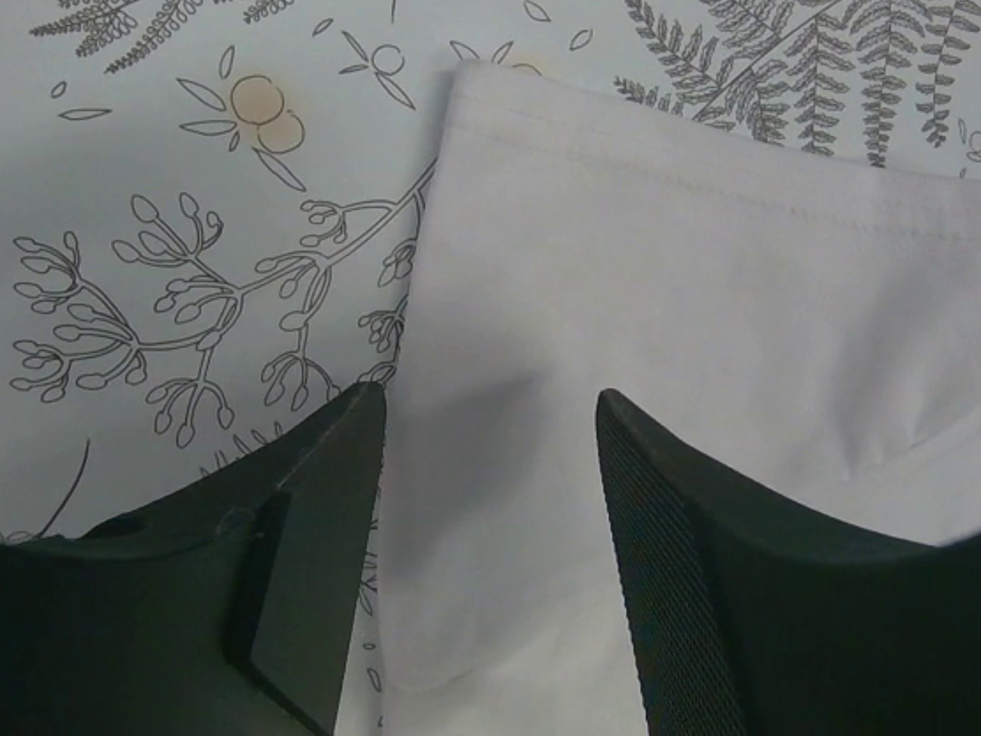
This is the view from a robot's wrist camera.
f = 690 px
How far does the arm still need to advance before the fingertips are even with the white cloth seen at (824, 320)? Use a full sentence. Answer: To be level with the white cloth seen at (824, 320), the gripper must still advance 0.039 m.
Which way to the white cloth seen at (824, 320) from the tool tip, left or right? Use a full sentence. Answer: Relative to my fingers, the white cloth seen at (824, 320) is on my right.
